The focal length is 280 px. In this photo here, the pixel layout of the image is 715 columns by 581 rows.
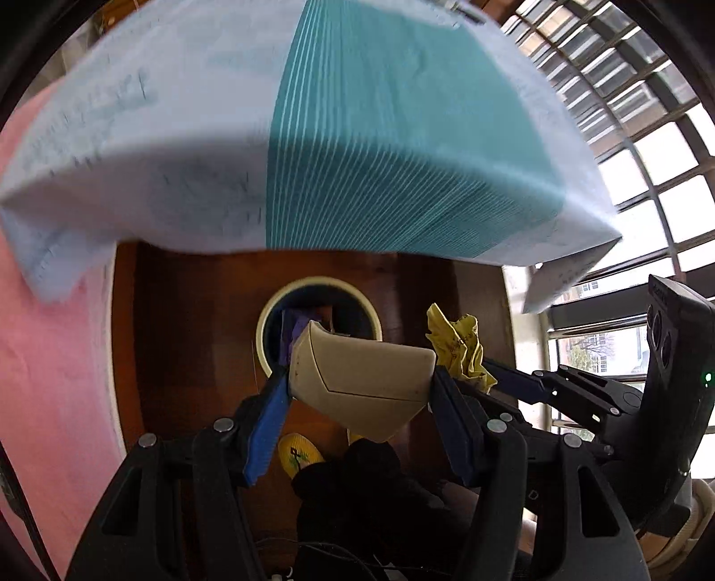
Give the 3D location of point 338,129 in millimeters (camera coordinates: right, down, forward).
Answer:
(-9, -86, 117)

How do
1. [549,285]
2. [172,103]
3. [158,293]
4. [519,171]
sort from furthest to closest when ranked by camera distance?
[158,293] → [549,285] → [519,171] → [172,103]

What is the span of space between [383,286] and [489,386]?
70.5 cm

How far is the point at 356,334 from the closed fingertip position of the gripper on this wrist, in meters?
0.48

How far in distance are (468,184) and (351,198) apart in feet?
0.24

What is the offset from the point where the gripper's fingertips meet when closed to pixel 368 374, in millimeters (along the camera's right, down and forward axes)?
(5, -8, -31)

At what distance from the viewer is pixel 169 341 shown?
24.85 inches

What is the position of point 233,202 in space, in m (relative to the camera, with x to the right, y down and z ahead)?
(-0.076, -0.061, 0.150)

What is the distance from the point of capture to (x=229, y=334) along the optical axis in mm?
689

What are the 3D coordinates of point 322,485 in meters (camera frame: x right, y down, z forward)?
(-0.078, 0.424, 0.532)

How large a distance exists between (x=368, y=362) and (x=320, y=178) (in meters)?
0.10

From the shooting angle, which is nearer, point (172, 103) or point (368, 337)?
point (172, 103)

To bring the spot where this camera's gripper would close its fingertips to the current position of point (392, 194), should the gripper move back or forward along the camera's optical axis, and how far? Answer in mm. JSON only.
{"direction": "forward", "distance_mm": 28}

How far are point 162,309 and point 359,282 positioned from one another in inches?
23.27

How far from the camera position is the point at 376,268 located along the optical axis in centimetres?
83.8

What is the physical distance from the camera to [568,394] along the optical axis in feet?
0.38

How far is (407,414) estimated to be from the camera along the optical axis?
0.332 ft

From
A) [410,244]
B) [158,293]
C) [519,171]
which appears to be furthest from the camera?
[158,293]

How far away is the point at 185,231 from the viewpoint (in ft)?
0.57

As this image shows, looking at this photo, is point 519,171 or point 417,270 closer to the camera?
point 519,171

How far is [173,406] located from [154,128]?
75.9 cm

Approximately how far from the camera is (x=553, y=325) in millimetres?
565

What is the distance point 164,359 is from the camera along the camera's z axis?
2.028ft

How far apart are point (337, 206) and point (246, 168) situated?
6.5cm

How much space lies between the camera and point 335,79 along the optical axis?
0.12 metres

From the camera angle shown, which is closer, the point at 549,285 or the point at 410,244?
the point at 410,244

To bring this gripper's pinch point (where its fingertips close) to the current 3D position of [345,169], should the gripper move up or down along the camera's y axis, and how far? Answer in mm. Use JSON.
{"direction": "up", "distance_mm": 106}
